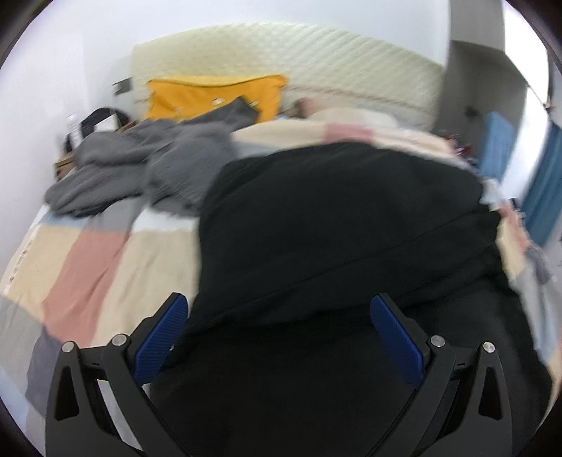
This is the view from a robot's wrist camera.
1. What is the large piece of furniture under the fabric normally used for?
Sleeping on
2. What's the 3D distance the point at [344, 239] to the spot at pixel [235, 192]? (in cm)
My estimate is 11.0 cm.
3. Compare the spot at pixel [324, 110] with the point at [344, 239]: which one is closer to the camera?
The point at [344, 239] is nearer the lens.
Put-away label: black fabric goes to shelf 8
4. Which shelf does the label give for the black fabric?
The label gives shelf 8.
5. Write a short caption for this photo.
A robot gripper reaches toward dark fabric lying on a bed.
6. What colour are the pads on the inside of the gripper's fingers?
The pads are blue.
